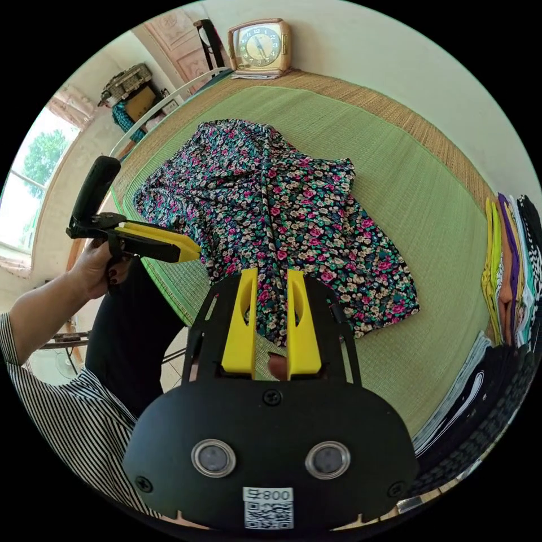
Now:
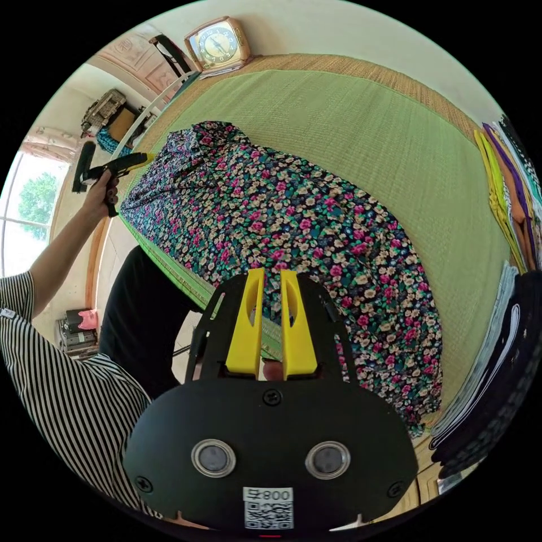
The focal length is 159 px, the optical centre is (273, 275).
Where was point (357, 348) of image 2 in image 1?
hidden
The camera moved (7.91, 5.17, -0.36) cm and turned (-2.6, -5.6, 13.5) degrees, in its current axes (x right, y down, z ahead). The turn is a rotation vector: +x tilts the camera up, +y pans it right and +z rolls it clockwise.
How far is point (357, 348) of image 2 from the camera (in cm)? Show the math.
Match in image 1: hidden, so can't triangulate
Estimated depth ≈ 15.4 cm
